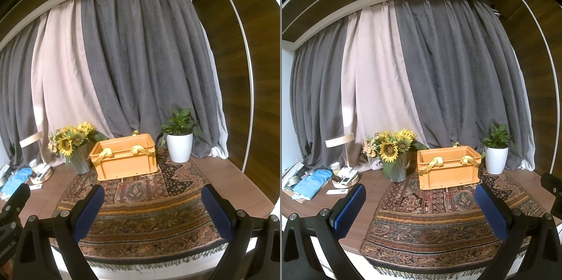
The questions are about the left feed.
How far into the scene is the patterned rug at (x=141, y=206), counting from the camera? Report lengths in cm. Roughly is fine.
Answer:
42 centimetres
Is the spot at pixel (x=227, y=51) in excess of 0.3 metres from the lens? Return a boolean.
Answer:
true
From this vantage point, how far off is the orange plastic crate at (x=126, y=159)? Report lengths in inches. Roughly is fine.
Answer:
23 inches
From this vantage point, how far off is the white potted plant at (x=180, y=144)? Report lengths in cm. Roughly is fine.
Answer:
62 centimetres
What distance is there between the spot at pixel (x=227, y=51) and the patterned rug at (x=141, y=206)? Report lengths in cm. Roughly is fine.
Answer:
77 centimetres
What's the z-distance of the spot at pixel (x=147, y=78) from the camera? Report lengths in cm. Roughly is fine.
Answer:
64 centimetres
